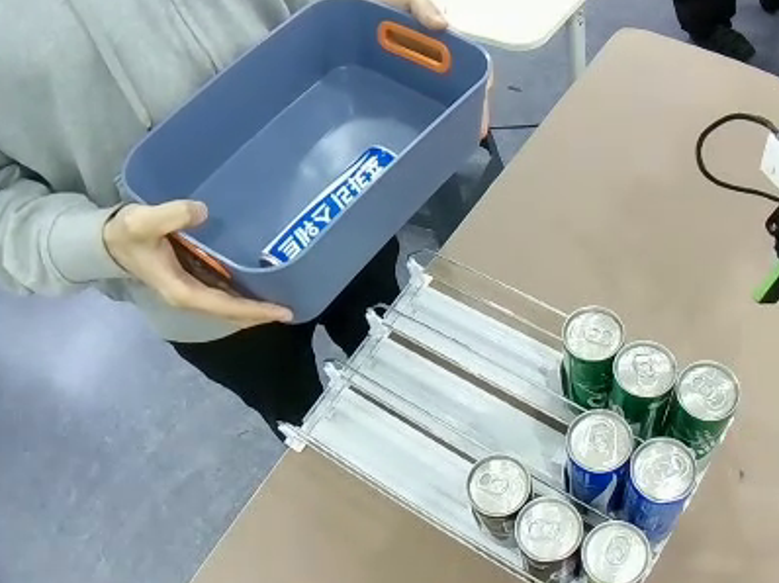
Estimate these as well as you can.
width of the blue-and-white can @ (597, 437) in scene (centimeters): 4.8
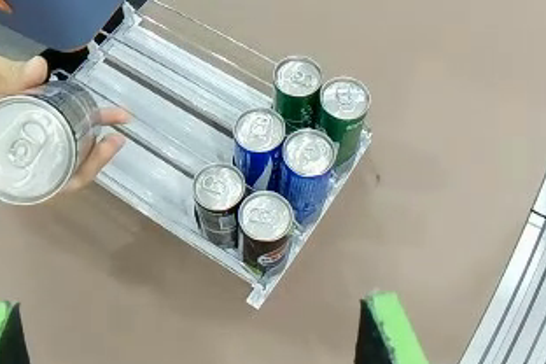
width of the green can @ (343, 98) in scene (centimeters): 4.7
